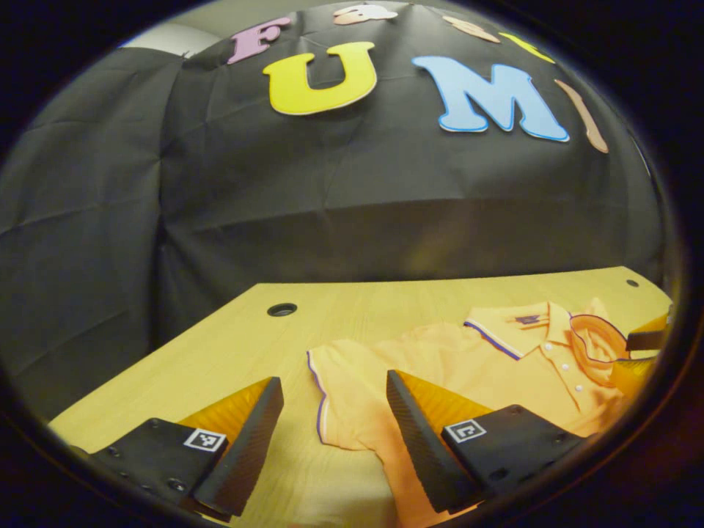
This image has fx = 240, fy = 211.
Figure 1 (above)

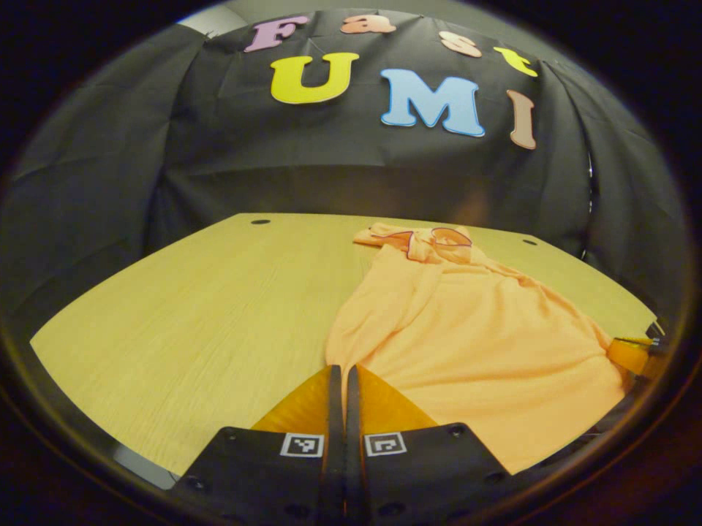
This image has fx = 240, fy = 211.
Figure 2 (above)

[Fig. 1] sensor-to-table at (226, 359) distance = 248 millimeters
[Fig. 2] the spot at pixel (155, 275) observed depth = 294 millimeters
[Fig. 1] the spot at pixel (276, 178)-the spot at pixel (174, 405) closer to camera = the spot at pixel (174, 405)
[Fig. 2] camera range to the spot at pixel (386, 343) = 182 millimeters
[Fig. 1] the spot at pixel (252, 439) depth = 68 millimeters
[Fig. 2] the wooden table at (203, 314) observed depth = 222 millimeters
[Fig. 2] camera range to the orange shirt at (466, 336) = 189 millimeters
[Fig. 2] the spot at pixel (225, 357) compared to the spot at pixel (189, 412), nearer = the spot at pixel (189, 412)
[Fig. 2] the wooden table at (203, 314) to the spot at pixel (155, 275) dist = 184 millimeters
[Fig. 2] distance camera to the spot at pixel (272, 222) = 653 millimeters
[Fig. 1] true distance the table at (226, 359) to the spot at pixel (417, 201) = 470 millimeters
